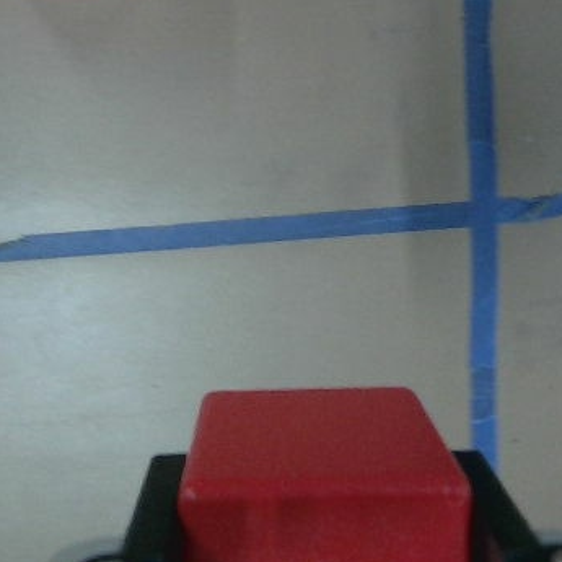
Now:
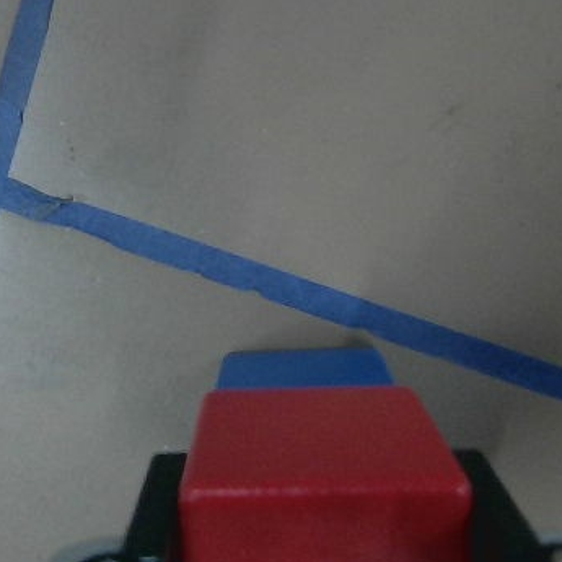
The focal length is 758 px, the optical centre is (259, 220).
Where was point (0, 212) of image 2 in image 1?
[501, 226]
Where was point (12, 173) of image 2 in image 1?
[501, 193]
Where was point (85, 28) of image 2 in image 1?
[523, 60]
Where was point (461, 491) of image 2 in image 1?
on the gripper
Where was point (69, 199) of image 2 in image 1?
[553, 194]
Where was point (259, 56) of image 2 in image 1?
out of view
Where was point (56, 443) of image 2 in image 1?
out of view
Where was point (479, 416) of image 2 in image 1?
out of view
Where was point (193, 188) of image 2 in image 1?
out of view
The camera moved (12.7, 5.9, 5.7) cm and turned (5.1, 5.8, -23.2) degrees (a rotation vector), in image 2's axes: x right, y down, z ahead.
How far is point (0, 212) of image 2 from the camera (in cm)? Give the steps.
Same point in image 1: (501, 226)
Lens distortion: small
Without the rotation = (501, 226) rotated by (-5.1, -5.8, 23.2) degrees = (388, 369)
Disparity in x = 388 - 0 = 388 px
Pixels from centre = 388 - 259 = 129 px
Depth = (focal length · move right - pixels from centre · move ahead) / disparity = (758 · 12.7 - 129 · 5.7) / 388 = (9626.6 - 735.3) / 388 = 8891.3 / 388 = 22.9 cm
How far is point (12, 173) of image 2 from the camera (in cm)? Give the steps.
Same point in image 1: (501, 193)
Lens distortion: small
Without the rotation = (501, 193) rotated by (-5.1, -5.8, 23.2) degrees = (400, 339)
Disparity in x = 400 - 12 = 388 px
Pixels from centre = 400 - 259 = 141 px
Depth = (focal length · move right - pixels from centre · move ahead) / disparity = (758 · 12.7 - 141 · 5.7) / 388 = (9626.6 - 803.7) / 388 = 8822.9 / 388 = 22.7 cm
